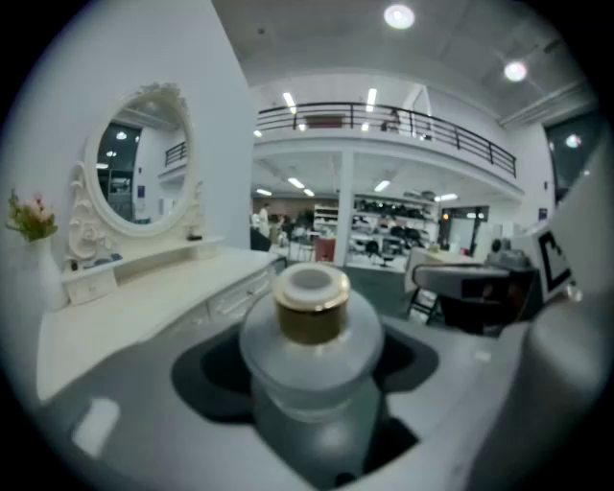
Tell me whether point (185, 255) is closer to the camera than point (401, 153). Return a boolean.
true
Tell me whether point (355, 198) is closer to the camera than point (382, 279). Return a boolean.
false
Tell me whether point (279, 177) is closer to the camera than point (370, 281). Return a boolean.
false
